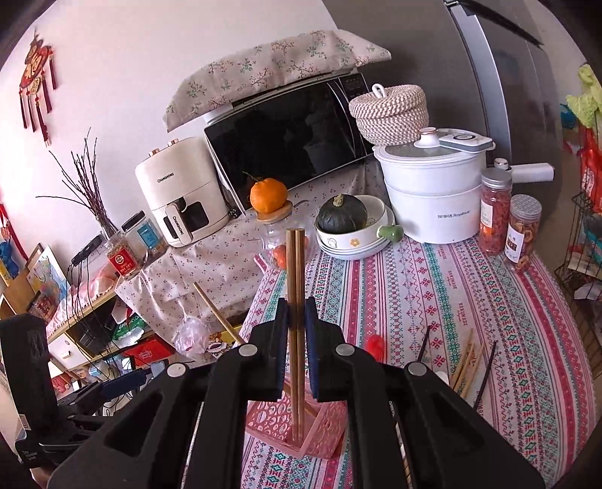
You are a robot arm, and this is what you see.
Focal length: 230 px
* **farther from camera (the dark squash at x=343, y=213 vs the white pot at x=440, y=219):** the dark squash
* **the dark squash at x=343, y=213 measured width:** 4.0 inches
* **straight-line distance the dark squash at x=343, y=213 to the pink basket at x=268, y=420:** 14.4 inches
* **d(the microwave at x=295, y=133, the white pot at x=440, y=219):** 15.5 inches
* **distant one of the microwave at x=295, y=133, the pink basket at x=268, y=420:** the microwave
